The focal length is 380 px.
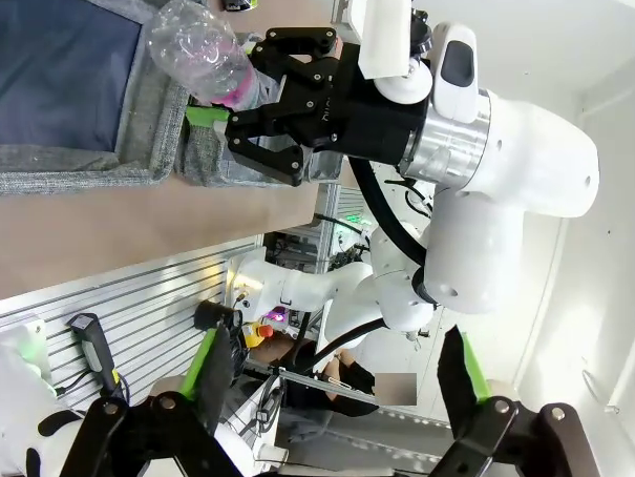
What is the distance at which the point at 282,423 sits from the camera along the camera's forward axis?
2.564m

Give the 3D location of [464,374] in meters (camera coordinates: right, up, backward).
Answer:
(0.048, -0.044, -0.113)

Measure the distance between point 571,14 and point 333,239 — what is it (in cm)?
228.6

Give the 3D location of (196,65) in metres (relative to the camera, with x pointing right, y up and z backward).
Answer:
(-0.077, 0.111, -0.218)

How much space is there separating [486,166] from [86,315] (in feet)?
2.014

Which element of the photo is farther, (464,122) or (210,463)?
(464,122)

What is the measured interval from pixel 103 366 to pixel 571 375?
2830 mm

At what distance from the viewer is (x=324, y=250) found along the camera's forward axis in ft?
7.014

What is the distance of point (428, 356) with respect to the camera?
11.265 feet

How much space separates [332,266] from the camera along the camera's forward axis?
2.226 metres

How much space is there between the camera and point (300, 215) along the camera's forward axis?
3.640 ft

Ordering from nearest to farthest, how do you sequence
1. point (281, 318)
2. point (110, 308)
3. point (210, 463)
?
point (210, 463), point (110, 308), point (281, 318)

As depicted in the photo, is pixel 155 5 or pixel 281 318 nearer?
pixel 155 5

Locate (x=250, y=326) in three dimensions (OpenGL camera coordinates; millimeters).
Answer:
(-207, -270, -1140)

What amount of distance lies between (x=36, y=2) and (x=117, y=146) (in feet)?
0.651

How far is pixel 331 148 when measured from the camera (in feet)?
0.948

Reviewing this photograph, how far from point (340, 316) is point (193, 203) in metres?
0.517

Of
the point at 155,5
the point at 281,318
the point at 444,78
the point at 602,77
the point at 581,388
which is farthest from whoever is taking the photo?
the point at 602,77

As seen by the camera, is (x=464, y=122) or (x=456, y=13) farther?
(x=456, y=13)

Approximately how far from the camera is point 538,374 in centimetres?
279.1

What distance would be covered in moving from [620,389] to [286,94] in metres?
2.343

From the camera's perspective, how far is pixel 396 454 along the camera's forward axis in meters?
3.193

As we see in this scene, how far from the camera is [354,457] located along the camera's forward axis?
308.9cm
